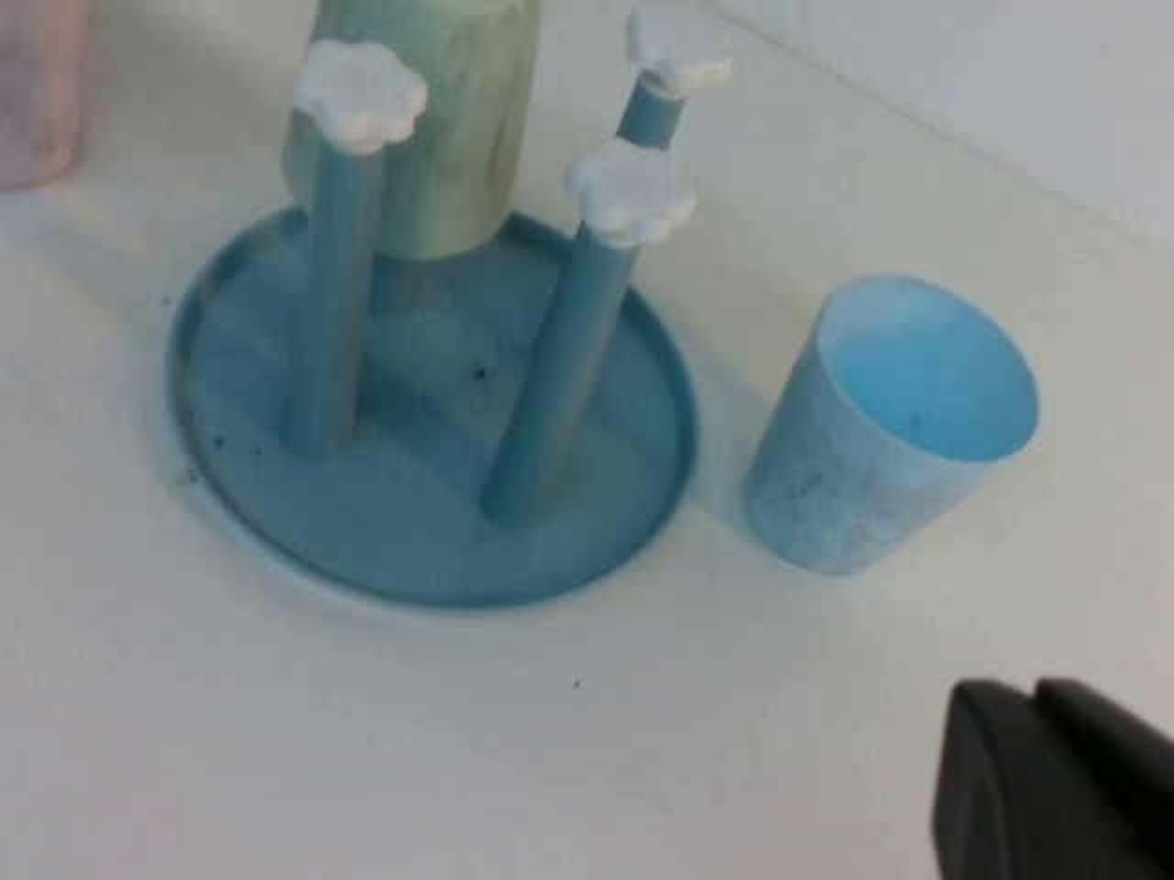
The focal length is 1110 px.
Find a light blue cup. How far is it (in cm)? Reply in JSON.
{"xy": [894, 446], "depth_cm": 33.2}
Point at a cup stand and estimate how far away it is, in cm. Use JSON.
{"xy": [428, 506], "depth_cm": 37.2}
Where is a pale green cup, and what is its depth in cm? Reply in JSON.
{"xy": [443, 112], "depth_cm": 31.8}
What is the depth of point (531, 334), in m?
0.432
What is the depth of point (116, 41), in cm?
46.4
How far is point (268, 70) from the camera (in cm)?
48.0
